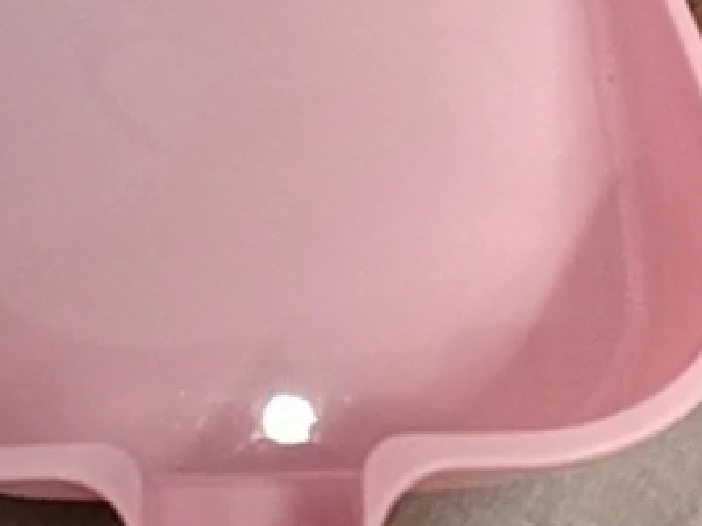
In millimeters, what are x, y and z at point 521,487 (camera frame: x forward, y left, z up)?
(152, -31, -40)

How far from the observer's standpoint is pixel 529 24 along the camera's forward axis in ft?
0.494

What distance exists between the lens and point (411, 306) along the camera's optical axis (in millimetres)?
138

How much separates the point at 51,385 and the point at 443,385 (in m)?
0.059

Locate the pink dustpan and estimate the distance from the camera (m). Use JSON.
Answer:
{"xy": [253, 266], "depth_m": 0.138}

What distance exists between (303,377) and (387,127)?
43 mm

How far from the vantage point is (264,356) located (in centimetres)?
13.4

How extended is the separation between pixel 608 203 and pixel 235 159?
0.062 metres

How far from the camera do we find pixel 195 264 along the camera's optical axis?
5.39 inches

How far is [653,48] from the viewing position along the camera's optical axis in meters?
0.136

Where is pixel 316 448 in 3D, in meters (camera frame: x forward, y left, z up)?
(0.129, 0.005, -0.027)

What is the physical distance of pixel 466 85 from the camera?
0.483 feet

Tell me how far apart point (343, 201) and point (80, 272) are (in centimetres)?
4.3

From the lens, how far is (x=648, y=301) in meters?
0.132

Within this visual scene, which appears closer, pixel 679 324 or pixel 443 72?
pixel 679 324

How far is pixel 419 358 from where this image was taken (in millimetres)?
135
